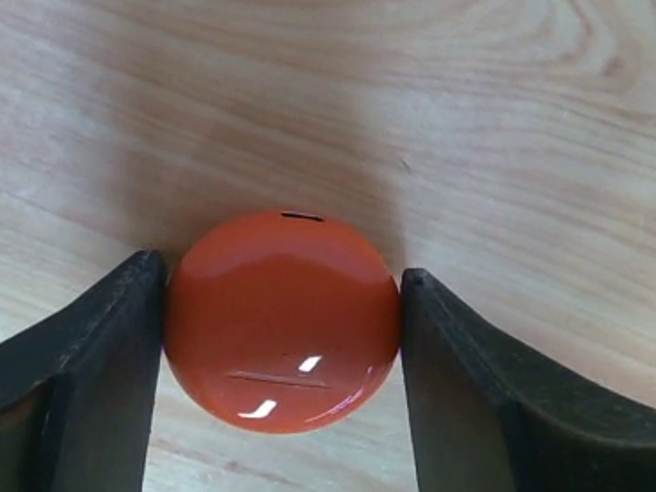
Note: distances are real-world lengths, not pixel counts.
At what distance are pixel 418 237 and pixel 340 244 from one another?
0.085ft

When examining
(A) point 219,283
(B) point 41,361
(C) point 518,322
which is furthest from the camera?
(C) point 518,322

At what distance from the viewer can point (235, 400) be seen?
140 millimetres

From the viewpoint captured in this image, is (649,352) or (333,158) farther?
(649,352)

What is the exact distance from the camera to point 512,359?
0.10 m

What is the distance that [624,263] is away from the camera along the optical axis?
0.546ft

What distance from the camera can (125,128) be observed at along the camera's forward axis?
0.449ft

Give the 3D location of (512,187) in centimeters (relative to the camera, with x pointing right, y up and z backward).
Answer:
(4.0, 1.3, -15.4)

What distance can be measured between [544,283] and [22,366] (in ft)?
0.39

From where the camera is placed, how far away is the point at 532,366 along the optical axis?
92mm

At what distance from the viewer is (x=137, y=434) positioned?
12.4cm

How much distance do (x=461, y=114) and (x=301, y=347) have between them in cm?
5.8

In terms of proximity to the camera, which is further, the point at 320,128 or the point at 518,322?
the point at 518,322

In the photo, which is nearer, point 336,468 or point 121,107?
point 121,107

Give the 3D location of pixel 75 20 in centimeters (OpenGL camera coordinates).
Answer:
(-4.8, 4.3, -12.6)

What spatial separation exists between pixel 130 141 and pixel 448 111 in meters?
0.07

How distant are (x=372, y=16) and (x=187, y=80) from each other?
0.126 ft

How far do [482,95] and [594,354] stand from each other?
0.248 ft

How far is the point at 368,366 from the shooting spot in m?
0.14

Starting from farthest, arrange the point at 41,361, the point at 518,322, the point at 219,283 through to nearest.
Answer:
1. the point at 518,322
2. the point at 219,283
3. the point at 41,361

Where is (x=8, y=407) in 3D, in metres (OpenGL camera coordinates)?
(-0.033, -0.017, -0.071)

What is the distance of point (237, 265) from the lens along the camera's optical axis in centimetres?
13.4

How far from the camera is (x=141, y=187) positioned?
0.469 ft
